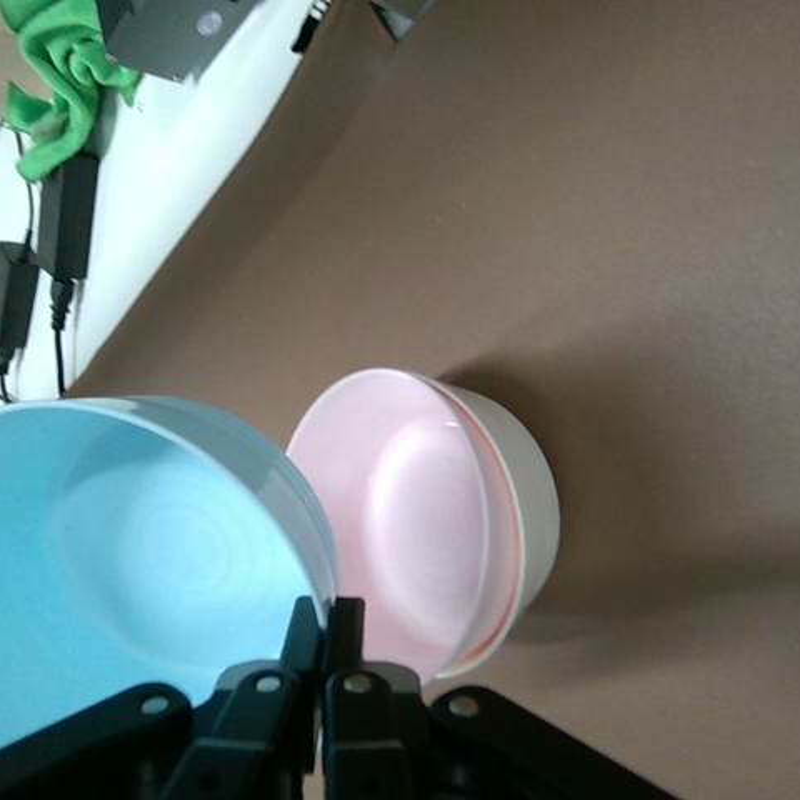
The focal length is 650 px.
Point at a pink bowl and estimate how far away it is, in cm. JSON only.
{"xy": [414, 527], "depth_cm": 28.5}
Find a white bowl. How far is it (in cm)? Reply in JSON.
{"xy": [530, 502], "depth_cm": 22.7}
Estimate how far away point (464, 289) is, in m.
0.279
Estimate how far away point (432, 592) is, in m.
0.278
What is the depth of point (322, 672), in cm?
12.7
